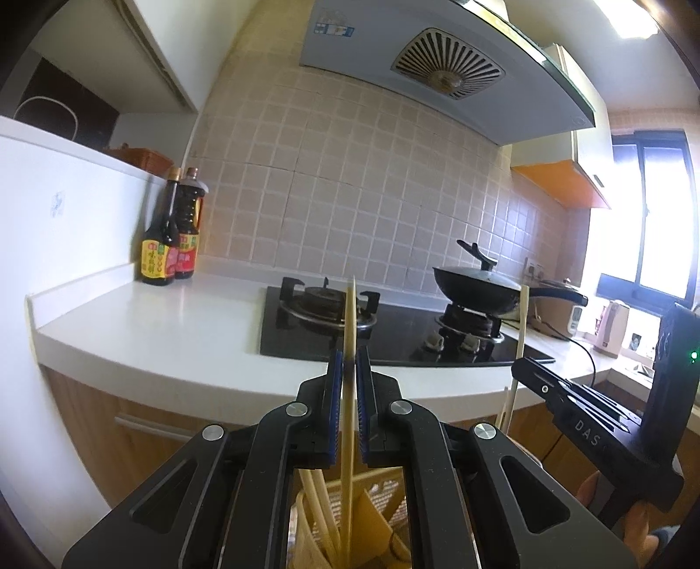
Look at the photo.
[request] Can you estimate how far the kitchen counter located at 174,324 is from the black gas hob located at 394,337?
[1] 40.4 cm
[2] 23.5 cm
[3] 13.7 cm
[reply] 1
[request] Distance, pixel 180,197 to pixel 346,196?
[1] 50.0 cm
[2] 32.6 cm
[reply] 1
[request] What is the true 3D distance from pixel 367,152 to the yellow slotted holder located at 381,494?
[1] 89.0 cm
[2] 136.2 cm
[3] 208.6 cm
[4] 319.5 cm
[reply] 1
[request] Out of the yellow slotted holder located at 381,494 and the black gas hob located at 394,337, which is closer in?
[1] the black gas hob
[2] the yellow slotted holder
[reply] 2
[request] Give me the depth of the kitchen counter located at 174,324.
[1] 34.9 cm
[2] 23.9 cm
[reply] 1
[request] Which object lies further away from the lens, pixel 548,317 or pixel 471,289?
[1] pixel 548,317
[2] pixel 471,289
[reply] 1
